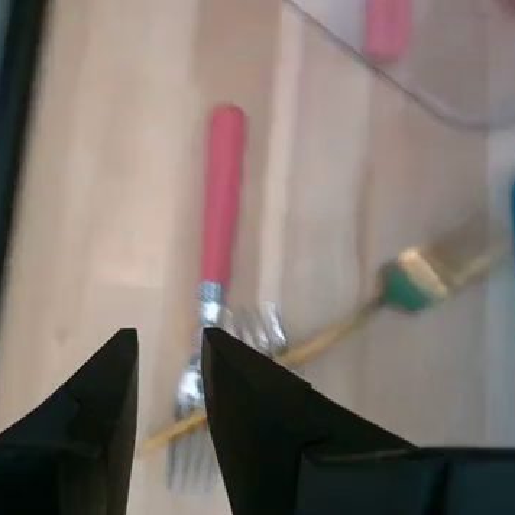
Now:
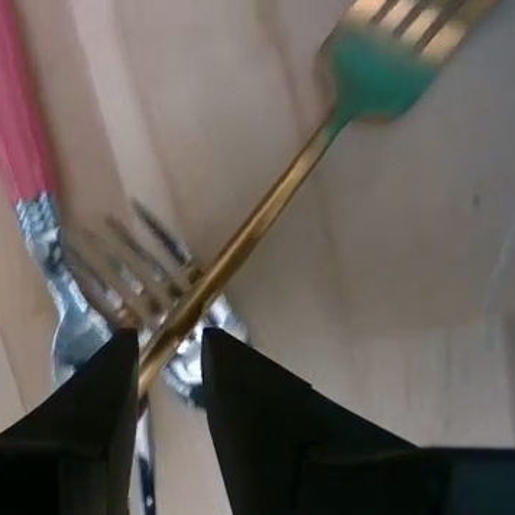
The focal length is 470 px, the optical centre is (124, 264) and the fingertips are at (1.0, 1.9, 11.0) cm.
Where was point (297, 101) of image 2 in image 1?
[363, 288]
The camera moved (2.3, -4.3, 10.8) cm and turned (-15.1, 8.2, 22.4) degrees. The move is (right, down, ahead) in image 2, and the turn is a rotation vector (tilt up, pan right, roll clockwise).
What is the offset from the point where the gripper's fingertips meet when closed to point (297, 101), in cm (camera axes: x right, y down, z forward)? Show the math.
Same point in image 1: (363, 288)
Lens distortion: small
Corrected for the turn = (363, 288) rotated by (15.1, -8.2, -22.4) degrees = (261, 88)
Disparity in x = 261 - 297 = -36 px
Pixels from centre = 261 - 124 = 137 px
Depth = (focal length × move right - pixels from centre × move ahead) / disparity = (470 × 2.3 - 137 × 10.8) / (-36) = (1081 - 1479.6) / (-36) = -398.6 / (-36) = 11.1 cm
Right of the camera = (x - centre x) × depth / focal length = (297 - 124) × 11.1 / 470 = 4.1 cm
Down from the camera = (y - centre y) × depth / focal length = (101 - 264) × 11.1 / 470 = -3.8 cm
From the fingertips = (right, down, depth) - fingertips = (4.1, -3.8, 11.1) - (1.0, 1.9, 11.0) = (3.1, -5.7, 0.1) cm
Would the fingertips close on that exact spot? no
